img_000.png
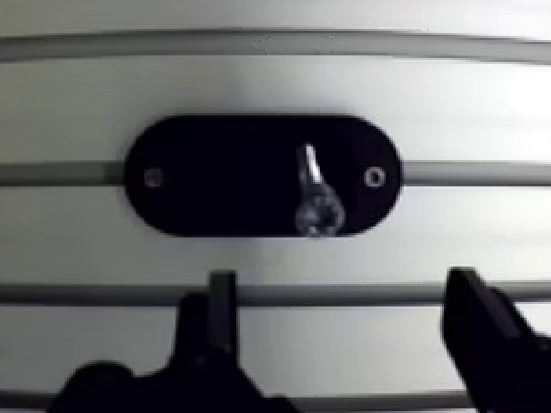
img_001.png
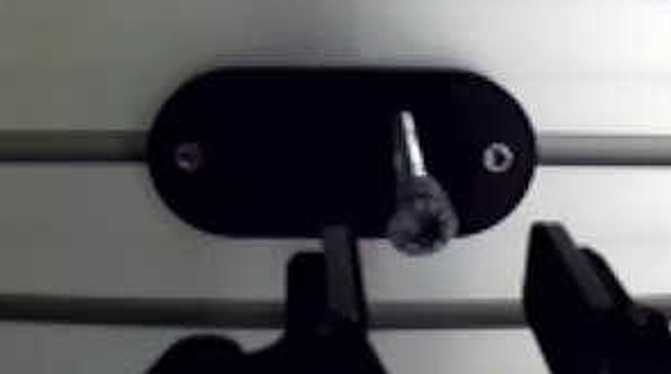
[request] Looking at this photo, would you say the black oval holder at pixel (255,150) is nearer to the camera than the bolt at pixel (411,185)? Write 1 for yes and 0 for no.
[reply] 0
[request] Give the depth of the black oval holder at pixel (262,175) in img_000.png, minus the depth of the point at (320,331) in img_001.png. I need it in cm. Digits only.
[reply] 11.9
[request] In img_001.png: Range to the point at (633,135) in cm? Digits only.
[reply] 24.4
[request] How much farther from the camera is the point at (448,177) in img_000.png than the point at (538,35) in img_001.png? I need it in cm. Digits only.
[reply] 4.5
